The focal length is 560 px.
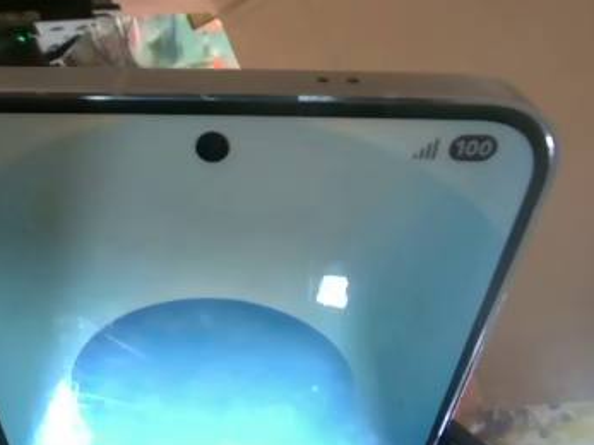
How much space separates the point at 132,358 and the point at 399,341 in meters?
0.036

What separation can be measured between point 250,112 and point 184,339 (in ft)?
0.106

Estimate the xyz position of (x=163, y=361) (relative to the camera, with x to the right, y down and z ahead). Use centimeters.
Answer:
(-1.8, 1.9, 7.4)

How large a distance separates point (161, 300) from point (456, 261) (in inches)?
1.42

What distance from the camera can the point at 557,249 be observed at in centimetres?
86.5

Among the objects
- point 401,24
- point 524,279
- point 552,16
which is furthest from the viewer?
point 524,279

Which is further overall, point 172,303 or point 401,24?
point 401,24

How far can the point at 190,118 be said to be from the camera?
5.7cm

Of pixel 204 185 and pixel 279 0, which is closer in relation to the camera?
pixel 204 185

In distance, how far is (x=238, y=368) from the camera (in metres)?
0.076

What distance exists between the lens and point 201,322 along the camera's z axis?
0.071 m

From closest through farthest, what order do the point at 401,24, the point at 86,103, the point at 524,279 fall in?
the point at 86,103 → the point at 401,24 → the point at 524,279

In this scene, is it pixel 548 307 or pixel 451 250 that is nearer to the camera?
pixel 451 250

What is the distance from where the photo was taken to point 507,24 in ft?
2.549

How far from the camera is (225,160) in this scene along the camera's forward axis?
60 millimetres

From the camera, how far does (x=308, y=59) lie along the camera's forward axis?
868mm

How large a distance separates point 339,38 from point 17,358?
830mm

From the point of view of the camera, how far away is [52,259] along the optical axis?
6.4 centimetres

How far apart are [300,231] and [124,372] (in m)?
0.033

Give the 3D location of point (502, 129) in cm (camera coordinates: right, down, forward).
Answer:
(2.1, -1.0, 6.1)

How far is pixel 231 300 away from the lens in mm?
69

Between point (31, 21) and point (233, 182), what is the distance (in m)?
0.400

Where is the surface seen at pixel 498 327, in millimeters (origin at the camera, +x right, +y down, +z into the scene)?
(321, 171, 945)
